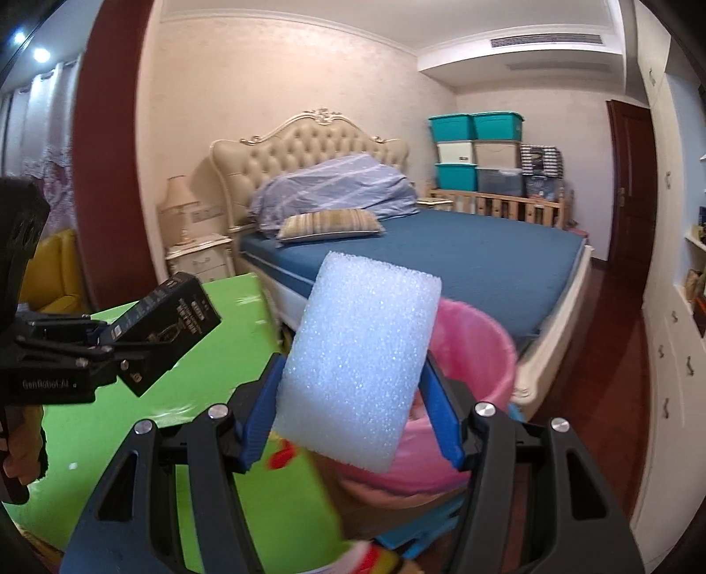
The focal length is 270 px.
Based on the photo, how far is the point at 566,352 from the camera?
3.955ft

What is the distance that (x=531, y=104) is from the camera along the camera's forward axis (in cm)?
240.7

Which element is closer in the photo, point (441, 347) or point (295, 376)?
point (295, 376)

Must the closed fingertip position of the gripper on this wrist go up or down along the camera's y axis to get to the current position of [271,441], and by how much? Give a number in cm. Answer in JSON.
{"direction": "down", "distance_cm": 8.8}

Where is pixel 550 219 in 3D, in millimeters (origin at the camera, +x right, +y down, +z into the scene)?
(2019, -731, 2168)

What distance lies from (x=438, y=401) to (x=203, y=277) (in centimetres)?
186.2

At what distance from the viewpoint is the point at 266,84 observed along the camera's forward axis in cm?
179.3

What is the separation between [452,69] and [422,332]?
4.021m

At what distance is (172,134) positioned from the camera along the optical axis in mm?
1492

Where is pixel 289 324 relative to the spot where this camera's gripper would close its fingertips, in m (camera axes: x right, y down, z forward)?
(-0.335, 0.145, 1.311)

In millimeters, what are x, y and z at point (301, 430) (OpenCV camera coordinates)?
(-20, 55, 97)

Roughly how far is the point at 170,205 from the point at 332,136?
4.922 feet

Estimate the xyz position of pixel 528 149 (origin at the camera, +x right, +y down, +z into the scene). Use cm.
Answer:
(184.7, -147.9, 212.1)

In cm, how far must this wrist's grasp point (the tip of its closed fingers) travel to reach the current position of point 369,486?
17.2

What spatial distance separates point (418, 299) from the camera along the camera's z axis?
0.100 meters

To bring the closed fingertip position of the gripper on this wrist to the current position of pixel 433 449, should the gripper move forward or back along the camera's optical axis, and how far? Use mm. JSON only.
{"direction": "forward", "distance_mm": 45}

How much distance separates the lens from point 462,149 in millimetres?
2758

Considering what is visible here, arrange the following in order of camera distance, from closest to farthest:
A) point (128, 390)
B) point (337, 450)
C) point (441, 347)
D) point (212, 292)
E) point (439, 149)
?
point (337, 450)
point (128, 390)
point (441, 347)
point (212, 292)
point (439, 149)

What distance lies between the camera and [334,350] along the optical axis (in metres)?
0.100

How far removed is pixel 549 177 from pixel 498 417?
3.060 meters

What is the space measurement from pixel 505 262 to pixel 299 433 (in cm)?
106.0

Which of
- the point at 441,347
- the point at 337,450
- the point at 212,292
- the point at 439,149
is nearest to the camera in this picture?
the point at 337,450

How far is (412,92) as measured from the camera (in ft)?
9.021

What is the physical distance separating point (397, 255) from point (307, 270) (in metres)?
0.376

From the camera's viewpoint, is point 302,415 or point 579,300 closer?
point 302,415

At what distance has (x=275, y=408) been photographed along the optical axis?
0.322 ft

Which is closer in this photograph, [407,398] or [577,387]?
[407,398]
